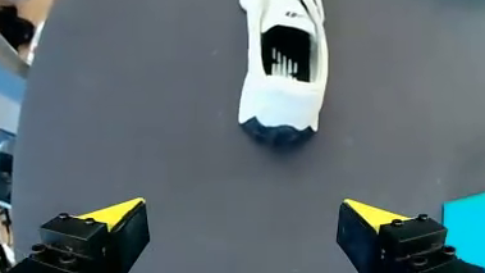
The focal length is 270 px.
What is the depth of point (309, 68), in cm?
29.1
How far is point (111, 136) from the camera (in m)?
0.320
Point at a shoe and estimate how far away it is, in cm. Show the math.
Pixel: (287, 67)
Edges: (248, 41), (325, 42)
Size in pixels = sqrt((325 - 248)^2 + (42 - 41)^2) = 77 px
Physical size ≈ 7.9 cm
Depth = focal length * physical size / size in pixels = 270 * 7.9 / 77 = 27.7 cm
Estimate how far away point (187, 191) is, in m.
0.300
